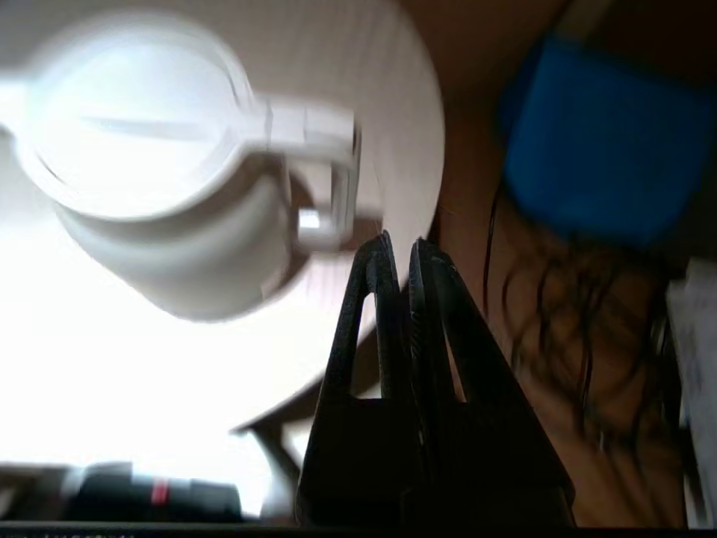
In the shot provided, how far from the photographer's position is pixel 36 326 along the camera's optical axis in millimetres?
399

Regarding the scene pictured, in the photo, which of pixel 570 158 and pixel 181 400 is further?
pixel 570 158

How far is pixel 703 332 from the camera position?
0.603 metres

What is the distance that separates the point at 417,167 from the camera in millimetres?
454

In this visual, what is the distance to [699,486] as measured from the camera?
1.909 feet

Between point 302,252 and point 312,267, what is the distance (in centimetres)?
1.6

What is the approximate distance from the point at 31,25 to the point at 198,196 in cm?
43.7

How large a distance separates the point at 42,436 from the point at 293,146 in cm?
30.7

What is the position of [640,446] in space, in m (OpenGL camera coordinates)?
(0.385, -0.242, -0.645)

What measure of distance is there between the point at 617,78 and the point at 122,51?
2.160ft

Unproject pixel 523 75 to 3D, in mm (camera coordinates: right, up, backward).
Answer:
(242, 284, -705)

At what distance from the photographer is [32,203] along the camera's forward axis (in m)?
0.438

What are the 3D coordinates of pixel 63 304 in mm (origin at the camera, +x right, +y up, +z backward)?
(-246, -30, -407)

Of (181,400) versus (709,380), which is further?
(709,380)

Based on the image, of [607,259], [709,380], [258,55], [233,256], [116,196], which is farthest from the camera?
[607,259]

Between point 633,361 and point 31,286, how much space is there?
0.732 meters

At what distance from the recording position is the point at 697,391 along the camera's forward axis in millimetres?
589

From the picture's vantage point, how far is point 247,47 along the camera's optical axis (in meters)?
0.492

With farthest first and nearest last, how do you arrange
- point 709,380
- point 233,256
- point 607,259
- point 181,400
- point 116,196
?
1. point 607,259
2. point 709,380
3. point 181,400
4. point 233,256
5. point 116,196

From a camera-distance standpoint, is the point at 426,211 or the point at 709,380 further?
the point at 709,380

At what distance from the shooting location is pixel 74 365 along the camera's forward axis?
15.28 inches

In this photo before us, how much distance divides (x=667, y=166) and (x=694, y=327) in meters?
0.235

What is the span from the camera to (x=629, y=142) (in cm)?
67.6
